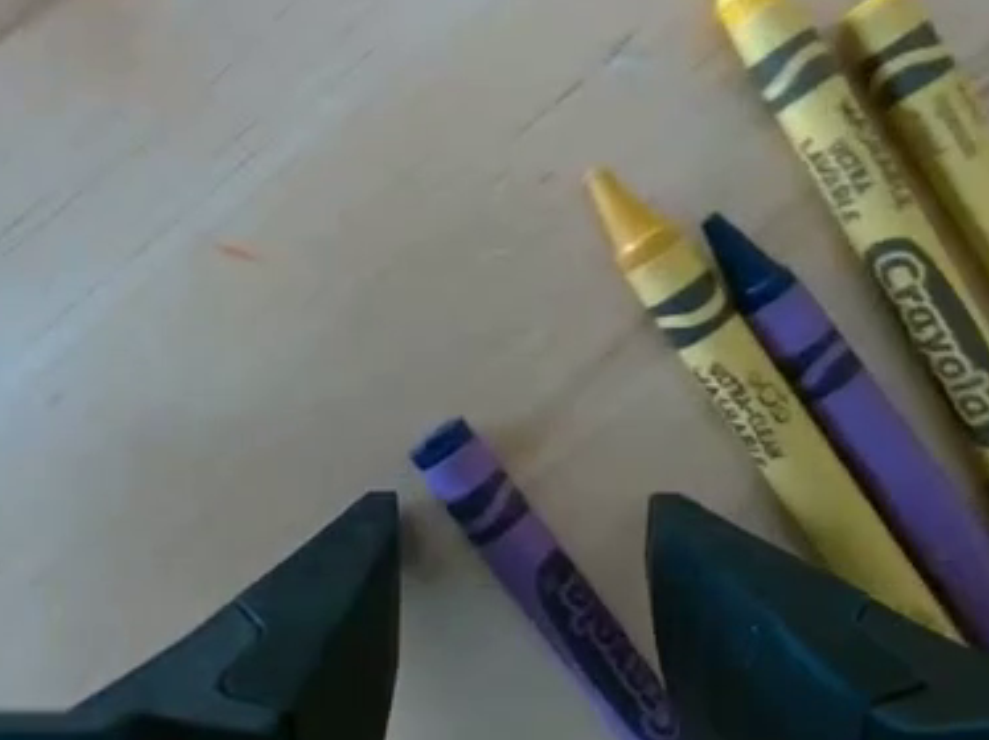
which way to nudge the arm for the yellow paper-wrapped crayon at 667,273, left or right right
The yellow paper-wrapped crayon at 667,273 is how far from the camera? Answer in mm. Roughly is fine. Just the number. 100
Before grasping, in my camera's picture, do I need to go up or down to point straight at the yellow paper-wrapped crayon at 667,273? up
